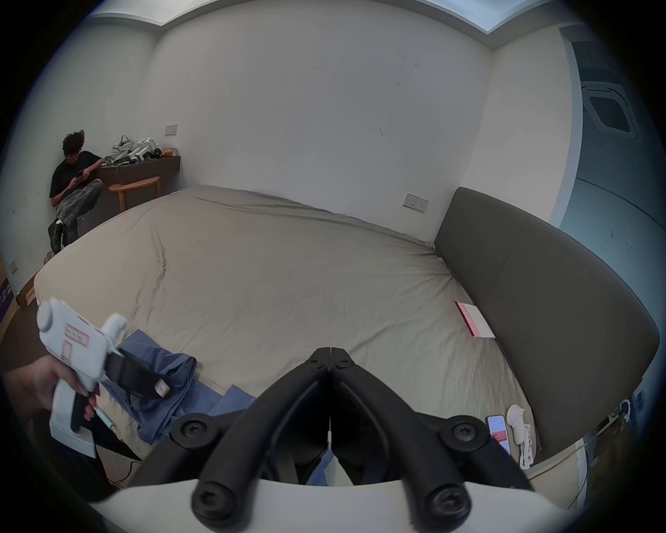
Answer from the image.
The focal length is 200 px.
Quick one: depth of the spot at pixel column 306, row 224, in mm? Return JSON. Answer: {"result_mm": 1074}
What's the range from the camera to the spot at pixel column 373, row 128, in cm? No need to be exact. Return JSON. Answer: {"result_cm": 108}
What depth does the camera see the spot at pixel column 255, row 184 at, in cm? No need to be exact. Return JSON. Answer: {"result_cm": 134}
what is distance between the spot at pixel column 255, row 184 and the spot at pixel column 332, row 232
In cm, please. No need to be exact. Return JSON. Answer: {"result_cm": 77}
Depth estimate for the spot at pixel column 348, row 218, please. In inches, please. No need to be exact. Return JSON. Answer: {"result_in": 53}
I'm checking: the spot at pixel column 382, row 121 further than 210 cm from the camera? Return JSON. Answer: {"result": false}
